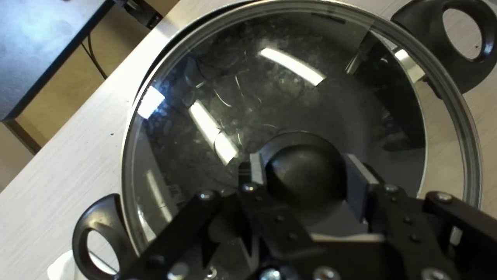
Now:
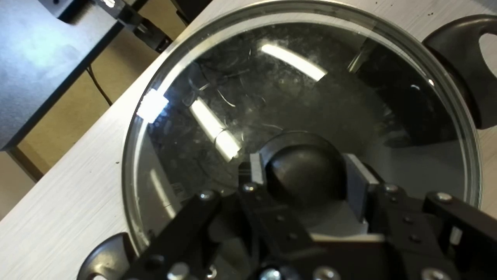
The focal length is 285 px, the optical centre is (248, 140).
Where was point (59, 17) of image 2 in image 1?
out of view
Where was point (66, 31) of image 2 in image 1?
[60, 6]
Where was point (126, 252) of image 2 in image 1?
[118, 210]
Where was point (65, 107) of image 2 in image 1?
[66, 88]
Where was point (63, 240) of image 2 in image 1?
[63, 206]
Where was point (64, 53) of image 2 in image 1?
[58, 28]
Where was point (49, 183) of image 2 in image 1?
[49, 153]
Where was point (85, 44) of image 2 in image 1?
[78, 19]
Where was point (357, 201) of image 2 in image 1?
on the gripper
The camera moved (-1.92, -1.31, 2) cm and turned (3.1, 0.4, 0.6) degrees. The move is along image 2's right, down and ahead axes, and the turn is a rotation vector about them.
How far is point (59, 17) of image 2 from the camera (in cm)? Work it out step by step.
In image 1: out of view, so can't triangulate
Depth: about 28.6 cm
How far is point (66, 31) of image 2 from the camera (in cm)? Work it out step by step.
In image 1: (60, 6)
Lens distortion: small
With the camera's turn undone = (60, 6) rotated by (-3.1, -0.4, -0.6) degrees = (60, 26)
Disparity in x = 60 - 66 = -6 px, too small to triangulate
Depth: about 29.6 cm
